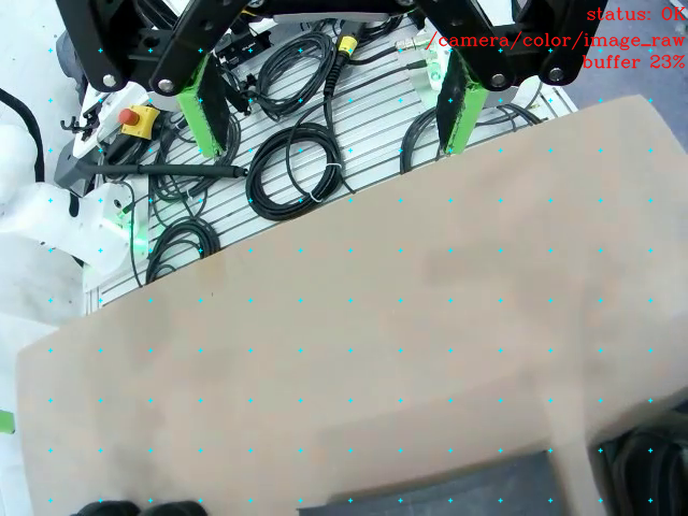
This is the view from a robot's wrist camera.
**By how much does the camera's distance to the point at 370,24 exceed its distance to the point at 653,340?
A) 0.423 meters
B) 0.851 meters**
A

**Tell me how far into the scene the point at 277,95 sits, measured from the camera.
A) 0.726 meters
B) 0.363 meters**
A

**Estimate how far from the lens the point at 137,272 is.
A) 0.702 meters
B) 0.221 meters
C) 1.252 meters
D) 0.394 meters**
A

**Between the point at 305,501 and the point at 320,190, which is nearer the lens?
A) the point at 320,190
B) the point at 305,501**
B

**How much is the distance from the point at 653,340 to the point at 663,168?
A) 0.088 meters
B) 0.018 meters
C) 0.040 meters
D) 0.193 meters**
D

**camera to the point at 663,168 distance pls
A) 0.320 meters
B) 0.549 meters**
A

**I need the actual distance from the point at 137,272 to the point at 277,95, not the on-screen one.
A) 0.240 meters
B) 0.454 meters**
B

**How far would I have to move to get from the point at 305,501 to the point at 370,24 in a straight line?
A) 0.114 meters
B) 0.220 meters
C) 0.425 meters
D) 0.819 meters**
D

